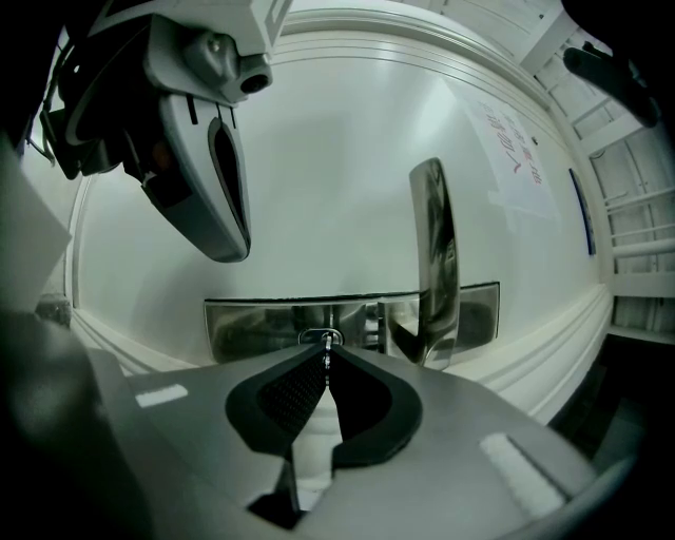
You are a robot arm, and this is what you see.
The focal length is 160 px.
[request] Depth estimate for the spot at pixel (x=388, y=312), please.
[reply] 13.3 cm.
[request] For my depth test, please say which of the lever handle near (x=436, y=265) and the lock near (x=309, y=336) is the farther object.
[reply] The lock.
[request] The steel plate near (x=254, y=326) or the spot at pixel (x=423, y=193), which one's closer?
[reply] The spot at pixel (x=423, y=193).
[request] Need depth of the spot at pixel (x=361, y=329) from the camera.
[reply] 13.4 cm.
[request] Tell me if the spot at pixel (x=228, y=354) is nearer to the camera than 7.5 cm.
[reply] No.
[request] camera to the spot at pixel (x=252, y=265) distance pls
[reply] 15.3 cm.
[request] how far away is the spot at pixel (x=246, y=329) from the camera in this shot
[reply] 14.0 cm.
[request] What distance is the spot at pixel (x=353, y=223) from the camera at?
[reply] 15.3 cm.
